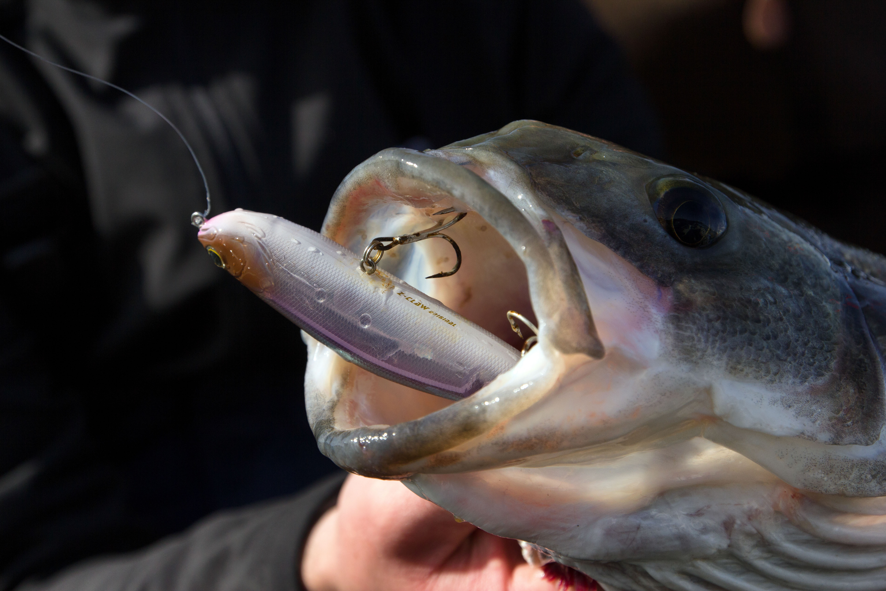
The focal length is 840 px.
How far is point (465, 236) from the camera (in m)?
0.277
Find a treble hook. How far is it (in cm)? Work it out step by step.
Position in the image: (412, 238)
Opposite edges: (360, 261), (467, 214)
Apparent span = √((467 − 360)² + (261 − 214)²) = 117 px
True span ≈ 3.7 cm
Distance from the camera = focal length × true span ÷ apparent span = 840 × 3.7 ÷ 117 = 26.6 cm
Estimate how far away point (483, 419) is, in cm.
21.8
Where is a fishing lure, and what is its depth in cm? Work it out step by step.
Position in the image: (357, 305)
Opposite edges: (203, 225), (492, 379)
Apparent span = √((492 − 203)² + (379 − 225)²) = 327 px
True span ≈ 9.8 cm
Distance from the camera = focal length × true span ÷ apparent span = 840 × 9.8 ÷ 327 = 25.2 cm
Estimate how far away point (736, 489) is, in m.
0.274
